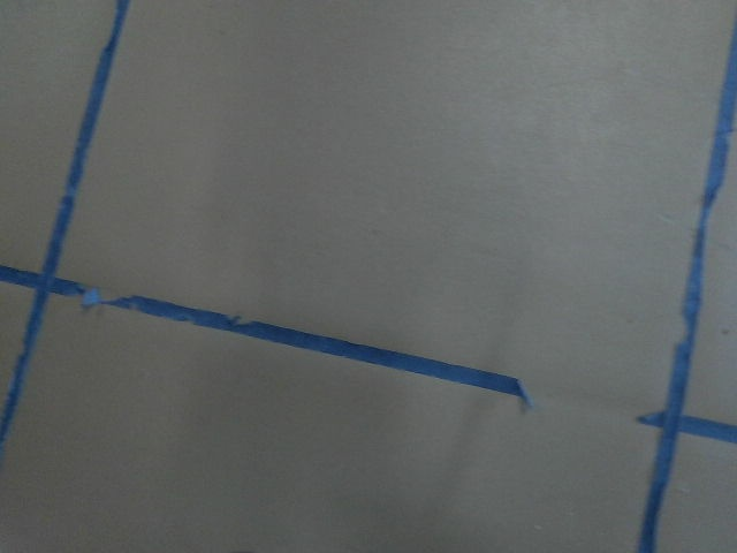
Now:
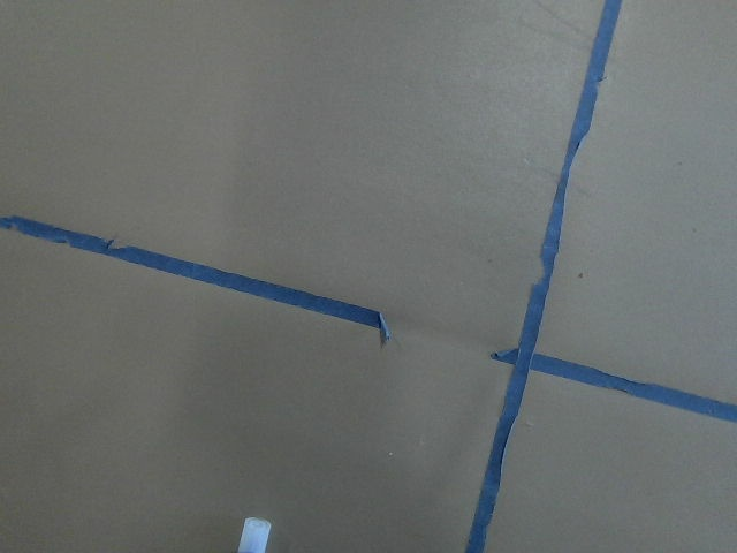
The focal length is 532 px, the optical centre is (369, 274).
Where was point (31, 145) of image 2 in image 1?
[148, 223]
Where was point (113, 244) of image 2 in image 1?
[238, 320]
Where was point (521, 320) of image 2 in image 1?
[665, 382]
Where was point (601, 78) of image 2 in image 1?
[731, 129]
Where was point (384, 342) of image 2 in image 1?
[524, 410]
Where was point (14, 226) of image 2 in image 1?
[134, 306]
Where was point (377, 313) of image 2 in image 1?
[515, 380]
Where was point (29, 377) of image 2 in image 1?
[159, 460]
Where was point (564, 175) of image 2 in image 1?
[700, 229]
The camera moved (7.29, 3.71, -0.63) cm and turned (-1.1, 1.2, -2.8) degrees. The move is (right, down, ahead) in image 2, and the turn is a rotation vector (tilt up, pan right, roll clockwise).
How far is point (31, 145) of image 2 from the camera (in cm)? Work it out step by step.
In image 1: (148, 223)
Lens distortion: small
Corrected for the turn = (148, 223) rotated by (1.1, -1.2, 2.8) degrees = (137, 201)
Disparity in x = 137 − 31 = 106 px
Pixels from centre = 137 − 369 = -232 px
Depth = (focal length × move right − pixels from centre × move ahead) ÷ disparity = (532 × 7.29 − (-232) × (-0.63)) ÷ 106 = (3878.28 − 146.16) ÷ 106 = 3732.12 ÷ 106 = 35.2 cm
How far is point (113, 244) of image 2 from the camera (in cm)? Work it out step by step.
In image 1: (238, 320)
Lens distortion: small
Corrected for the turn = (238, 320) rotated by (1.1, -1.2, 2.8) degrees = (224, 303)
Disparity in x = 224 − 113 = 111 px
Pixels from centre = 224 − 369 = -145 px
Depth = (focal length × move right − pixels from centre × move ahead) ÷ disparity = (532 × 7.29 − (-145) × (-0.63)) ÷ 111 = (3878.28 − 91.35) ÷ 111 = 3786.93 ÷ 111 = 34.1 cm
